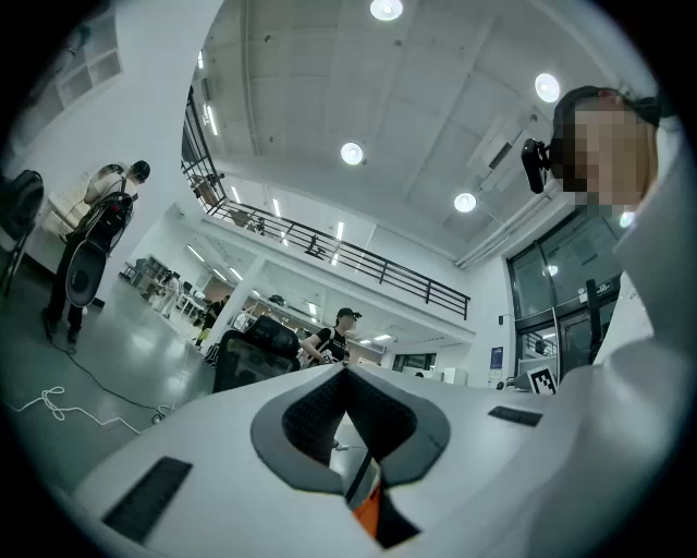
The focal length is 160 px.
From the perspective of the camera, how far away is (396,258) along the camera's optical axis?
4.29 metres

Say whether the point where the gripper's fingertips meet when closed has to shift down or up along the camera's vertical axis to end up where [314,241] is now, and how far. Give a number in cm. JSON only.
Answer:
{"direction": "up", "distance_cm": 105.2}

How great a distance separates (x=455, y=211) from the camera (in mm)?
4271

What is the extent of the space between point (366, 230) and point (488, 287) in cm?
437.8

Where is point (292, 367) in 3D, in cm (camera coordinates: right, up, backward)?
(-34.5, -55.6, -93.4)

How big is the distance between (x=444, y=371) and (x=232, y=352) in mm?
4411

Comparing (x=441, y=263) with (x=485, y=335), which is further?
(x=441, y=263)

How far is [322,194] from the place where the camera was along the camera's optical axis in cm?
459.8

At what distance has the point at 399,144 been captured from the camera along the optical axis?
138.10 inches

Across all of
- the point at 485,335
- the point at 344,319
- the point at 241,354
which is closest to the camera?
the point at 241,354

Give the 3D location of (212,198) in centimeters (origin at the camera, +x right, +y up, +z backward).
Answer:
(-384.0, 230.5, -365.1)

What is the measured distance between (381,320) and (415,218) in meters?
3.27

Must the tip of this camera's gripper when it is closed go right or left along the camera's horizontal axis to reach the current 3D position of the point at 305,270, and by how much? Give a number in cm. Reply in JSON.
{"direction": "left", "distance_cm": 89.6}

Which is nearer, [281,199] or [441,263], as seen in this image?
[441,263]

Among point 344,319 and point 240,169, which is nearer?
point 344,319

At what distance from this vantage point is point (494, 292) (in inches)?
125.95

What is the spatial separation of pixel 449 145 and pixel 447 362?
5.68 m

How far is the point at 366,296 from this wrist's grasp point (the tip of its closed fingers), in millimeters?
3323

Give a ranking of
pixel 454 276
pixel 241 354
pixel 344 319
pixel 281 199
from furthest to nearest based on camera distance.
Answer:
1. pixel 281 199
2. pixel 454 276
3. pixel 344 319
4. pixel 241 354

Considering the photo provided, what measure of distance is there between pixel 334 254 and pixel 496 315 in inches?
159.19

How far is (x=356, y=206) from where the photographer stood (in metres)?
4.59

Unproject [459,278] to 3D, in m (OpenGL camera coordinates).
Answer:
(3.352, 0.028, -4.392)

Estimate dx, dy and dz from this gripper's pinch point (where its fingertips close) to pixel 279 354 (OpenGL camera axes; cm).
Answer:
(-42.1, -40.5, -79.8)

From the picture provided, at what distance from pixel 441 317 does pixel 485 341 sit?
1.19 metres

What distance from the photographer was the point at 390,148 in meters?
3.69

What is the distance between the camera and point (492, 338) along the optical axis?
9.084ft

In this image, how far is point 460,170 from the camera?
3394 millimetres
